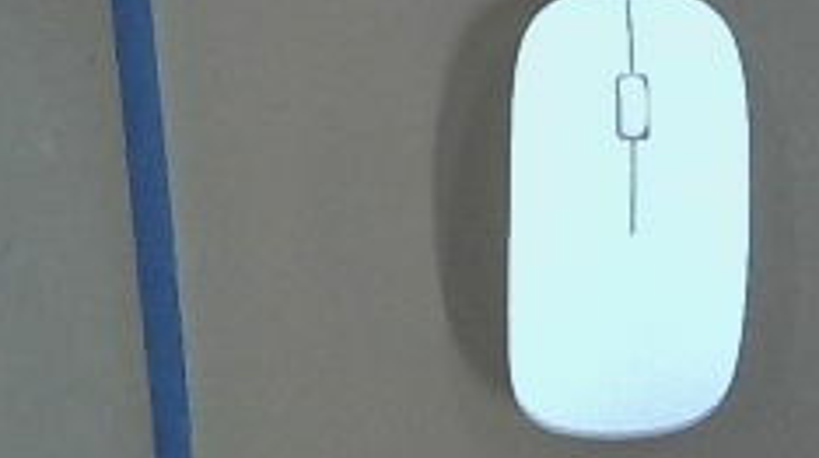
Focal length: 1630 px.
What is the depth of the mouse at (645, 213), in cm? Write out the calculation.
Real size: about 5.7 cm
Opposite edges: (509, 213), (747, 213)
Size in the image = 747 - 509 = 238 px
Distance from the camera = focal length * real size / size in the image = 1630 * 5.7 / 238 = 39.0 cm
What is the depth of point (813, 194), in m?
0.41
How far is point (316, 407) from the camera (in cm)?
42.0
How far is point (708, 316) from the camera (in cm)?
39.8
